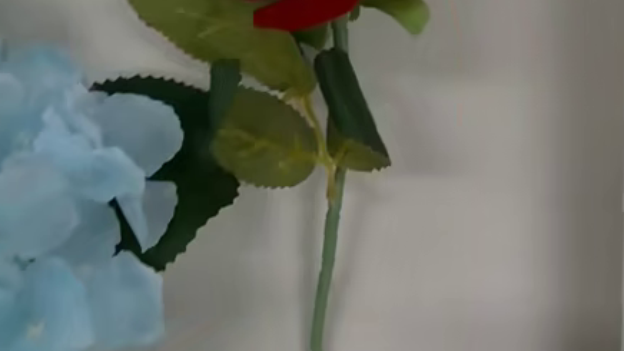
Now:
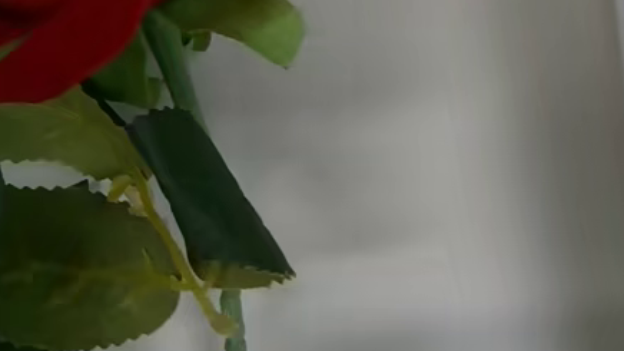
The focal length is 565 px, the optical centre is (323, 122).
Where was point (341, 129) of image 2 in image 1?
[432, 86]
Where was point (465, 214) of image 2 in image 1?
[503, 160]
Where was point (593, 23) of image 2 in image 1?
[615, 47]
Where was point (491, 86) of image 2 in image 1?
[537, 77]
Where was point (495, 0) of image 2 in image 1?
[551, 20]
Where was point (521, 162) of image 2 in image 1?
[548, 132]
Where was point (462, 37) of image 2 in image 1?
[524, 41]
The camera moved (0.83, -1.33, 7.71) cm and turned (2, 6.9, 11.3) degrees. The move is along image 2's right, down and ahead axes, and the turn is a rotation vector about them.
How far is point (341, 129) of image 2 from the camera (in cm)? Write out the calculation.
Same point in image 1: (432, 86)
Lens distortion: small
With the camera's turn undone = (432, 86) rotated by (-2, -6.9, -11.3) degrees = (356, 92)
Disparity in y = 92 - 129 = -37 px
Pixels from centre = 92 - 122 = -30 px
Depth = (focal length × move down - pixels from centre × move ahead) / disparity = (565 × (-1.33) - (-30) × 7.71) / (-37) = (-751.45 - (-231.3)) / (-37) = -520.15 / (-37) = 14.1 cm
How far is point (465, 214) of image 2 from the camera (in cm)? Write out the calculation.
Same point in image 1: (503, 160)
Lens distortion: small
With the camera's turn undone = (503, 160) rotated by (-2, -6.9, -11.3) degrees = (437, 150)
Disparity in y = 150 - 214 = -64 px
Pixels from centre = 150 - 122 = 28 px
Depth = (focal length × move down - pixels from centre × move ahead) / disparity = (565 × (-1.33) - 28 × 7.71) / (-64) = (-751.45 - 215.88) / (-64) = -967.33 / (-64) = 15.1 cm
